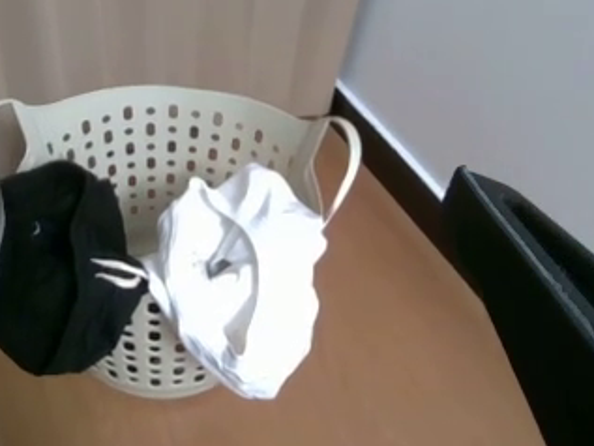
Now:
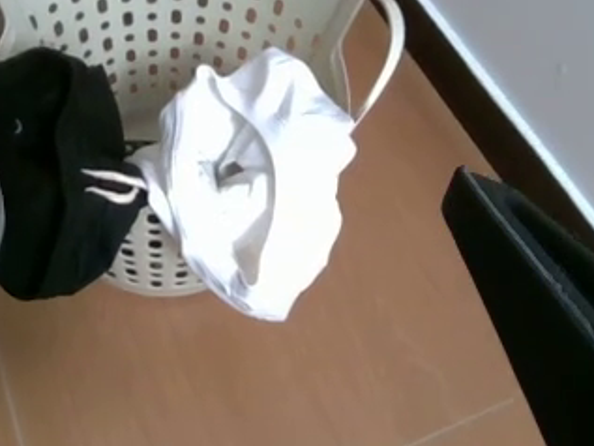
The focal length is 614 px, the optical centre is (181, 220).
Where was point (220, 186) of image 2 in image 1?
[211, 276]
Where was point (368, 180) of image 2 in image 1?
[349, 291]
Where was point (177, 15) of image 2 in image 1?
[172, 146]
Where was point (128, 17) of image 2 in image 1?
[130, 147]
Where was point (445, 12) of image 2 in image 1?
[406, 143]
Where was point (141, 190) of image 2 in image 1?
[142, 279]
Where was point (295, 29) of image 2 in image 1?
[273, 153]
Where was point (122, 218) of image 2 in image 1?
[126, 304]
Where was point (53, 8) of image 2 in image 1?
[67, 138]
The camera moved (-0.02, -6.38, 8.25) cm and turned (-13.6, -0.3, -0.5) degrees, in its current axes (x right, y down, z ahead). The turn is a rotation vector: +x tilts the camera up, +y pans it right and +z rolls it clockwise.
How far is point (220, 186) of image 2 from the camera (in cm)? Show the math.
Match in image 1: (211, 276)
Lens distortion: small
Without the rotation = (211, 276) rotated by (13.6, 0.3, 0.5) degrees = (215, 130)
Disparity in y = 130 - 186 = -56 px
Pixels from centre = 130 - 220 = -90 px
Depth = (focal length * move down - pixels from centre * move ahead) / disparity = (614 * (-6.38) - (-90) * 8.25) / (-56) = (-3917.32 - (-742.5)) / (-56) = -3174.82 / (-56) = 56.7 cm
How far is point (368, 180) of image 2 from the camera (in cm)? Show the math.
Match in image 1: (349, 291)
Lens distortion: small
Without the rotation = (349, 291) rotated by (13.6, 0.3, 0.5) degrees = (353, 146)
Disparity in y = 146 - 180 = -34 px
Pixels from centre = 146 - 220 = -74 px
Depth = (focal length * move down - pixels from centre * move ahead) / disparity = (614 * (-6.38) - (-74) * 8.25) / (-34) = (-3917.32 - (-610.5)) / (-34) = -3306.82 / (-34) = 97.3 cm
